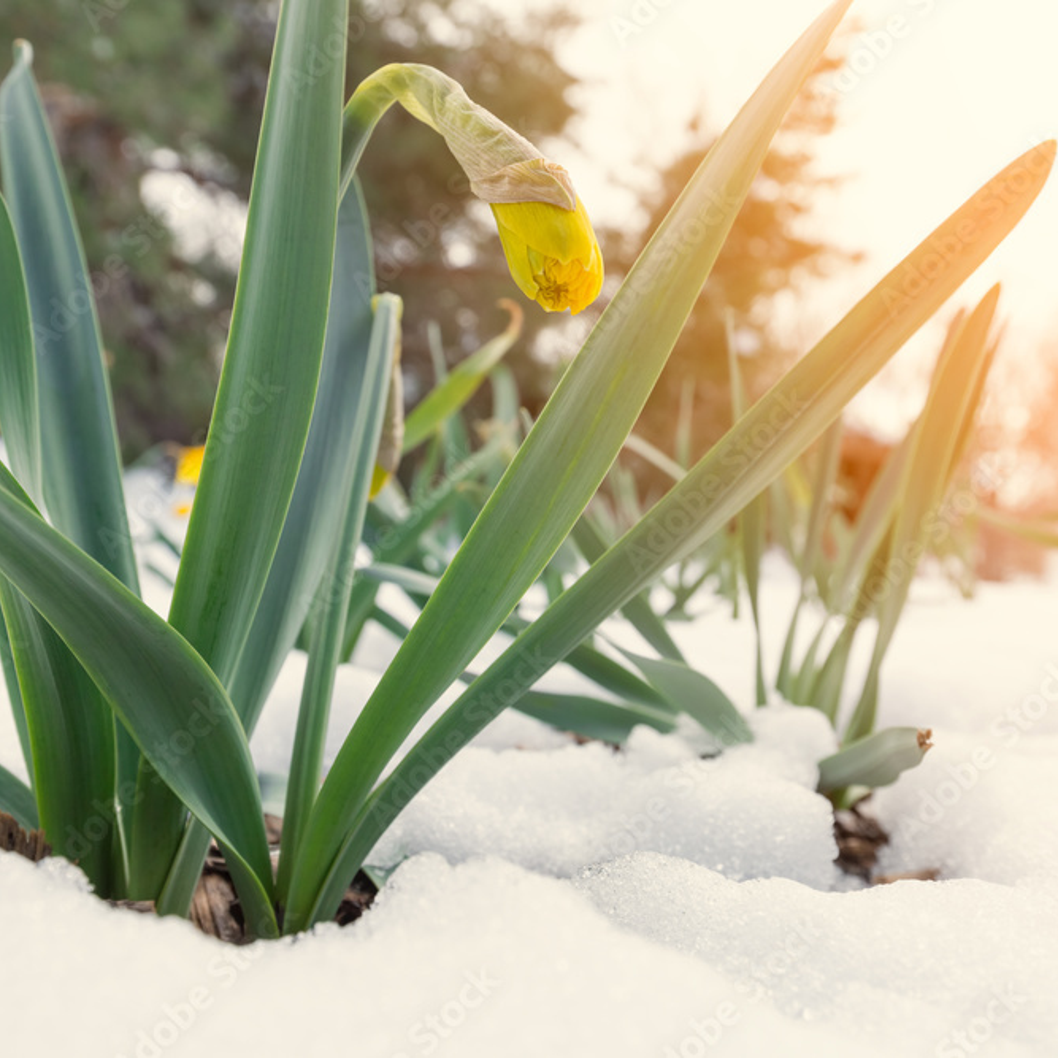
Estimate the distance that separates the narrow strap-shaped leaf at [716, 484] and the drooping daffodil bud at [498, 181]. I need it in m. 0.091 m
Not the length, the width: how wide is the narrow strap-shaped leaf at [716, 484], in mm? 15 mm
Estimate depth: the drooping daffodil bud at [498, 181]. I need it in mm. 259 mm
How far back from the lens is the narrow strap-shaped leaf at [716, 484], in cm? 28.2 cm
